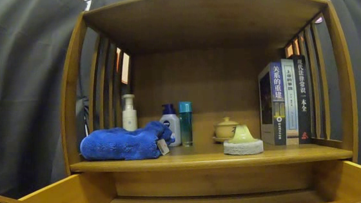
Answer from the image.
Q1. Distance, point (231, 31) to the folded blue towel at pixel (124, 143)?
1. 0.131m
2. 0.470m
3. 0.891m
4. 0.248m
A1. 2

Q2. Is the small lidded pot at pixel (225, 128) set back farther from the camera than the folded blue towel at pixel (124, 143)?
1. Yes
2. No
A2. 1

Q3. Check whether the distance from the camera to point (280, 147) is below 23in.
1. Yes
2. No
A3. 1

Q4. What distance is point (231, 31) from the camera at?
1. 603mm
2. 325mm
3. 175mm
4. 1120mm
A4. 1

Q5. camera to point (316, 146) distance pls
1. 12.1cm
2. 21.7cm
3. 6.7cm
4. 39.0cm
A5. 4

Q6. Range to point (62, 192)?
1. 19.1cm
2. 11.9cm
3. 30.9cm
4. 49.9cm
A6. 3

